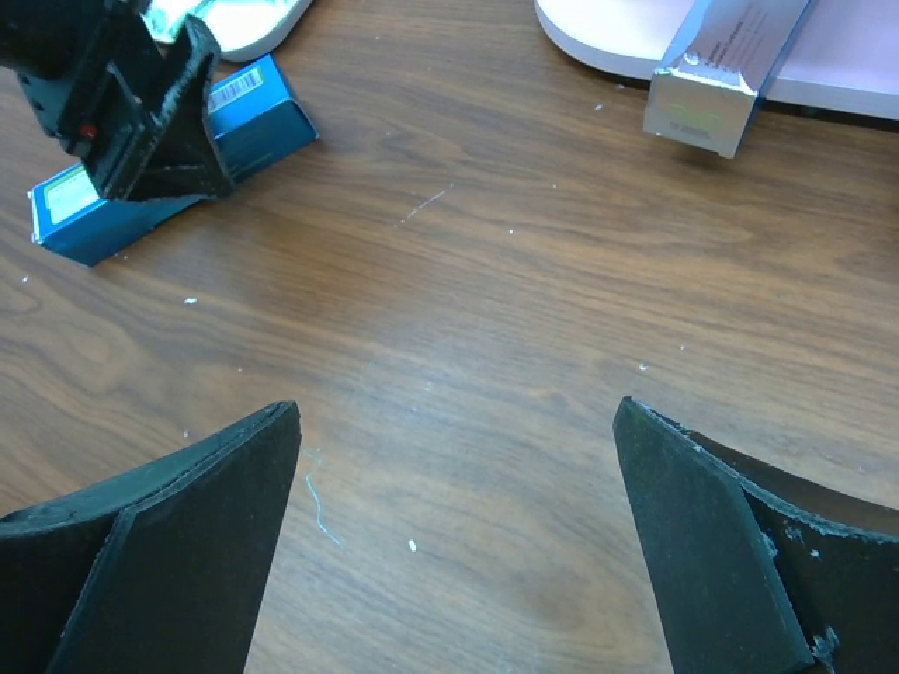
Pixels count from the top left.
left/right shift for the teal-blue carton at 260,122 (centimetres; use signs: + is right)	-12.5
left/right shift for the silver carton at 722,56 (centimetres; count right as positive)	11.5
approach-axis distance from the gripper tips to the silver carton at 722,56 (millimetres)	168
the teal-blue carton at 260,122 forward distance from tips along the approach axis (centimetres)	24.6
